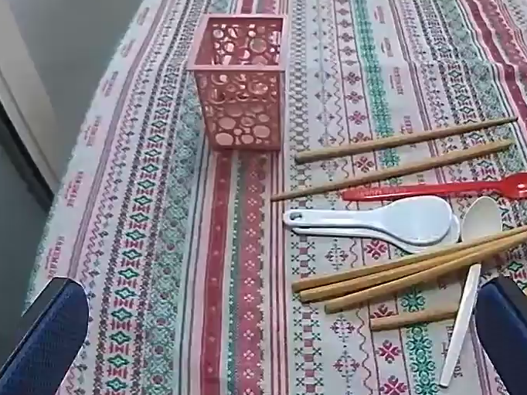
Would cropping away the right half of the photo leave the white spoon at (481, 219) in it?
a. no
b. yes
a

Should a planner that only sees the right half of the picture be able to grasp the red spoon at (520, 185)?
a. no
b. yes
b

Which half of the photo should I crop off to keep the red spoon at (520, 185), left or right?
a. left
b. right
a

